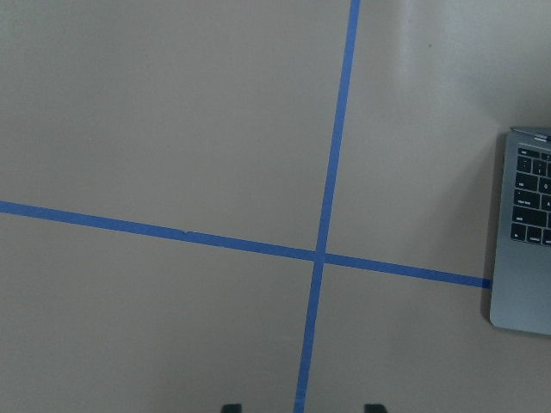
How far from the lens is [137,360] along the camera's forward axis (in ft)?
1.189

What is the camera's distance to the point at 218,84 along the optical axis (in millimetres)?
400

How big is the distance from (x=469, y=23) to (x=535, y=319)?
13.13 inches

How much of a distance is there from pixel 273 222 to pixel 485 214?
9.11 inches

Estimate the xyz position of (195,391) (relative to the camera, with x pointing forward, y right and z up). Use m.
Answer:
(0.368, -0.073, -0.168)

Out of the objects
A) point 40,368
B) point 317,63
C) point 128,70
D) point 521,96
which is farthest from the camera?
point 521,96

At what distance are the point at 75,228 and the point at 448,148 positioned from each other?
1.262 feet

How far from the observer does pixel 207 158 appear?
1.282 feet

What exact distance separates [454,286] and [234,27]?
13.81 inches

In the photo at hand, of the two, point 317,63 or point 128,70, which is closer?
point 128,70

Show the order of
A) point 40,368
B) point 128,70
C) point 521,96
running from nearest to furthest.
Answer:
point 40,368 → point 128,70 → point 521,96

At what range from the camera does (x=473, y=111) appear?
1.446 feet

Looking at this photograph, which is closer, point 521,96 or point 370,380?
point 370,380

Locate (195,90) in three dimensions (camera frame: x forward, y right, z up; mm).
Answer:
(396, -80, 116)

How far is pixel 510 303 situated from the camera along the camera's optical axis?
41.8 centimetres

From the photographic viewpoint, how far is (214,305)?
378mm

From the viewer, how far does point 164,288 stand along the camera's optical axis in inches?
14.67

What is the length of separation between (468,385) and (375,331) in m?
0.114

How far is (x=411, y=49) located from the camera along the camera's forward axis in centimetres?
43.7

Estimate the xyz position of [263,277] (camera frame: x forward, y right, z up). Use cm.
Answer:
(38.7, -1.2, -6.7)

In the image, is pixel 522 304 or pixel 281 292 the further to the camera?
pixel 522 304

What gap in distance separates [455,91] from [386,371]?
307mm

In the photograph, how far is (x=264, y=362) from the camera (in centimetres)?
37.9
